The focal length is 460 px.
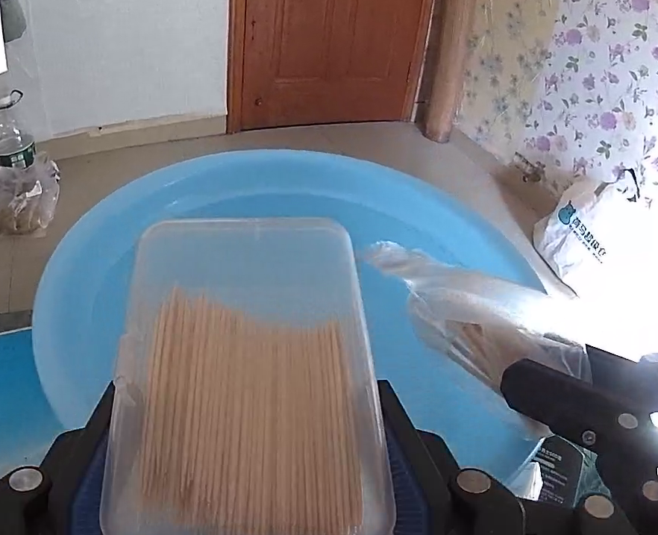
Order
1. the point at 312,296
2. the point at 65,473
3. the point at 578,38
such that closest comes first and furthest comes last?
the point at 65,473
the point at 312,296
the point at 578,38

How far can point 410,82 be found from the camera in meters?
1.95

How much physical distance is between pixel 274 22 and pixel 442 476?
5.626 feet

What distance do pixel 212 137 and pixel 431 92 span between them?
97.0cm

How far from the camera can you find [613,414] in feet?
0.36

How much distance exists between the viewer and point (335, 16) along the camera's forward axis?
1.59 m

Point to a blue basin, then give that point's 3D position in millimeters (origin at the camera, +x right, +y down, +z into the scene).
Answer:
(453, 228), at (80, -24, 286)

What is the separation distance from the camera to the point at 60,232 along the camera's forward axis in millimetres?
1143

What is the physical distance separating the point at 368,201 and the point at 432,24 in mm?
1835

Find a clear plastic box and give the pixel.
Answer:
(248, 392)

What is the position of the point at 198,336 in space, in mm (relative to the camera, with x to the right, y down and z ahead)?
(-30, 16, 104)

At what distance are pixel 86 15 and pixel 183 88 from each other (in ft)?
1.50

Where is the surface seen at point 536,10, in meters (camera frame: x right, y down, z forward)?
(0.812, -0.930, 1.386)

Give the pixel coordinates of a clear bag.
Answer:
[460, 310]

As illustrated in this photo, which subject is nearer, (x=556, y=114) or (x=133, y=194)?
(x=133, y=194)

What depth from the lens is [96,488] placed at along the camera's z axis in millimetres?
77

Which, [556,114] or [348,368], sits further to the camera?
[556,114]

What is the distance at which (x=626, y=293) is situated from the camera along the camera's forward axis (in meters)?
1.16

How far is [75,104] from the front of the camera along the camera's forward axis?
1.35 m

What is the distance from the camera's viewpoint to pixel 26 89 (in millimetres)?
1216
